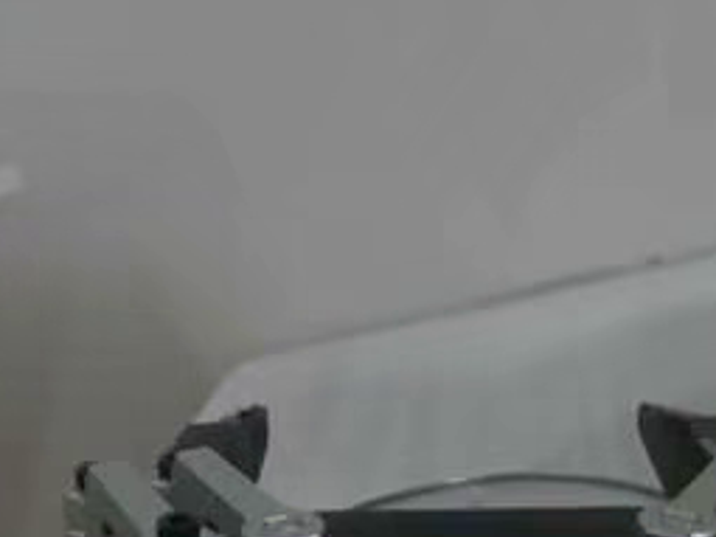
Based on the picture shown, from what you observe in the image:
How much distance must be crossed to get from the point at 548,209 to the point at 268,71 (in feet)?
0.81

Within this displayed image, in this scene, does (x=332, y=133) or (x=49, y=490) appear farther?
(x=49, y=490)

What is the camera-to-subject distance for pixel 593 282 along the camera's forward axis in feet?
2.36

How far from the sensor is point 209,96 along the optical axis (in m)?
0.74

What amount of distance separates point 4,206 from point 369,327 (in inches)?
12.85

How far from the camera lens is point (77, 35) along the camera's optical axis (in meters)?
0.74

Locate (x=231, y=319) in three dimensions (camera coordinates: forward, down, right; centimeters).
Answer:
(79.2, 4.1, -10.5)

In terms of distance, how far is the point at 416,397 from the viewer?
0.60 metres

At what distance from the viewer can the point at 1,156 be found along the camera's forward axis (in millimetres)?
783

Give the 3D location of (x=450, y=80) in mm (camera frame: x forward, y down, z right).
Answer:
(705, -146, 72)

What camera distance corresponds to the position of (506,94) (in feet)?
2.30

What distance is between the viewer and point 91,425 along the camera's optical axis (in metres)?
0.84

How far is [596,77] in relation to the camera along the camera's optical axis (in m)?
0.69

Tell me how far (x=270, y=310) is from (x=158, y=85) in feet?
0.68

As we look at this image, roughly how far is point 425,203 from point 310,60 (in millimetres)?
145

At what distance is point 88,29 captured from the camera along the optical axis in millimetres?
741

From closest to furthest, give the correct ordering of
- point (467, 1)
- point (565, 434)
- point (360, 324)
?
point (565, 434) → point (467, 1) → point (360, 324)

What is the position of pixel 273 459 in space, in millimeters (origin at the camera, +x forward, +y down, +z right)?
(574, 115, -50)

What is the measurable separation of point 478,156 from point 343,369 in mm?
195

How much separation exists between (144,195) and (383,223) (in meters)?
0.20

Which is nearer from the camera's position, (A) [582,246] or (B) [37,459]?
(A) [582,246]

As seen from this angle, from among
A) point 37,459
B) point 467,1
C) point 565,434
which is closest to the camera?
point 565,434

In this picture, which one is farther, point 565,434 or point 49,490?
point 49,490
